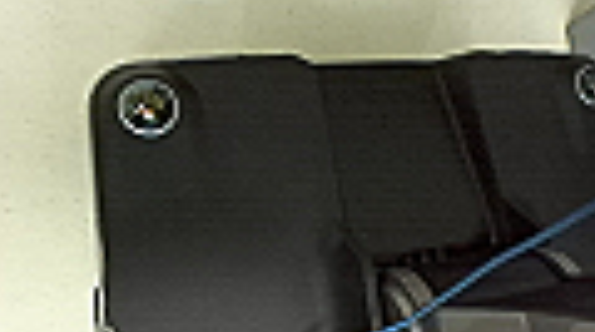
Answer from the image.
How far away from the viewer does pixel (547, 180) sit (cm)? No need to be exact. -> 51
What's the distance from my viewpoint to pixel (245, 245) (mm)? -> 423
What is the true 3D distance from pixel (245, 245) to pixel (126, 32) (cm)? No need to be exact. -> 48
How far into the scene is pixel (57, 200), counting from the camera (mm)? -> 668
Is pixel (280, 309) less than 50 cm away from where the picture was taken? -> Yes.
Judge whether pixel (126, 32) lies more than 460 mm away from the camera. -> Yes.
